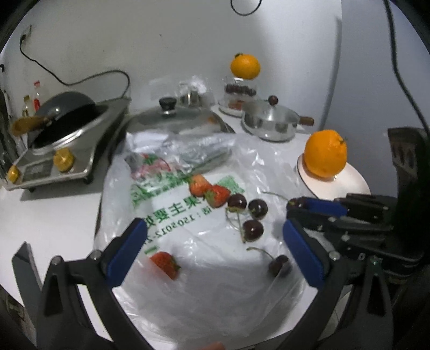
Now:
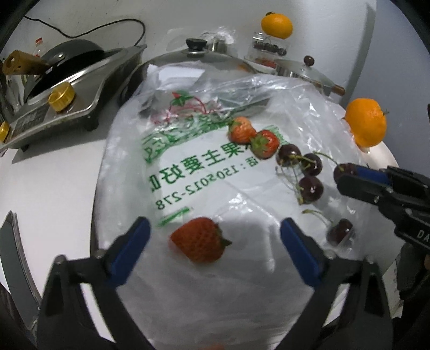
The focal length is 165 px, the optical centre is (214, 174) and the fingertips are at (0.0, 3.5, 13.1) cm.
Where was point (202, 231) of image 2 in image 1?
[161, 259]
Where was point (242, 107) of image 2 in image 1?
[200, 163]
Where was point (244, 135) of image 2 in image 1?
[200, 190]
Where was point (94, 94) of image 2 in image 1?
[89, 158]
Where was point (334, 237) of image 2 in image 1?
[272, 270]
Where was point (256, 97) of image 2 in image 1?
[210, 154]
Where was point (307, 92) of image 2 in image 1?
[255, 143]
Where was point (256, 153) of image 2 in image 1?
[210, 203]
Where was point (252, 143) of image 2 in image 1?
[205, 196]
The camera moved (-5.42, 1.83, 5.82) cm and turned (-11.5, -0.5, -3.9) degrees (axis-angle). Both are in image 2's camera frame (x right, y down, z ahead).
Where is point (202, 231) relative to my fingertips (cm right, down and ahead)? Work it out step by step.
Match in image 1: (161, 259)
Lens distortion: too large to triangulate
Estimated depth ~ 10.5 cm
Right of the camera ~ -0.8 cm
Down from the camera ~ 3.8 cm
Offset = (right, down, depth) - fingertips = (-0.8, 3.8, 10.5) - (0.0, 3.5, 13.1) = (-0.8, 0.3, -2.6) cm
Between the fingers? maybe
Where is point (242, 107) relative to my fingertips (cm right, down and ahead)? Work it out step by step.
Match in image 1: (200, 163)
Lens distortion: small
Corrected for the turn = (200, 163) rotated by (11.5, 0.5, 3.9) degrees = (203, 128)
Disparity in x = 203 - 242 = -39 px
Pixels from centre = 203 - 214 = -11 px
Depth = (focal length * move right - pixels from centre * move ahead) / disparity = (165 * (-5.42) - (-11) * 5.82) / (-39) = (-894.3 - (-64.02)) / (-39) = -830.28 / (-39) = 21.3 cm
Right of the camera ~ 3.9 cm
Down from the camera ~ -9.3 cm
Offset = (right, down, depth) - fingertips = (3.9, -9.3, 21.3) - (0.0, 3.5, 13.1) = (3.9, -12.8, 8.2) cm
Between the fingers? no
